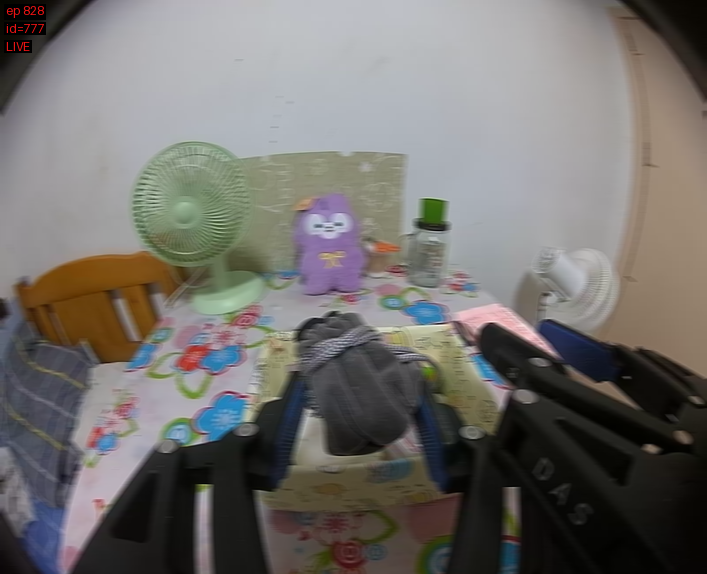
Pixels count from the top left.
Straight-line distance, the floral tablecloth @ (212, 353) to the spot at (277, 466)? 38.6 cm.
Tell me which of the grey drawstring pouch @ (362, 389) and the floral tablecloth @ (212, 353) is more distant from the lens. The floral tablecloth.
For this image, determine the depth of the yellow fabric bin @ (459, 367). 25.2 cm.
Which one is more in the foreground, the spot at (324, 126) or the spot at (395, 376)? The spot at (395, 376).
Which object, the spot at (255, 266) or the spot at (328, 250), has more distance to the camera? The spot at (255, 266).
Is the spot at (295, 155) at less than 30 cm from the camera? No.
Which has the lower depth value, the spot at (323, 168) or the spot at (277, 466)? The spot at (277, 466).
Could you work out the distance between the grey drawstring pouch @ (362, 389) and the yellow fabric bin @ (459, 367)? 18.6 cm.
